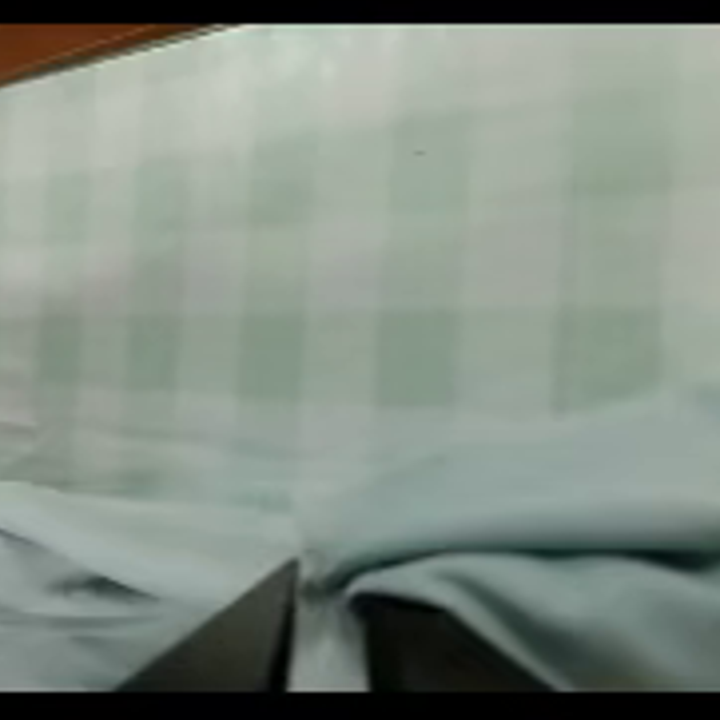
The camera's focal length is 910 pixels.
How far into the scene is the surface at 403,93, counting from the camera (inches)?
Roughly 15.4 in.
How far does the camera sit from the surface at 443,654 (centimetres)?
Roughly 14.2 cm.
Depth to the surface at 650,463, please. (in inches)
Roughly 12.4 in.
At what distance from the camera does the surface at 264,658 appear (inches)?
Roughly 5.5 in.
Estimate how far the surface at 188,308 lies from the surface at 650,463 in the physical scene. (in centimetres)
Roughly 23.9 cm.
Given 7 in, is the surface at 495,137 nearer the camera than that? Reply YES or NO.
NO.
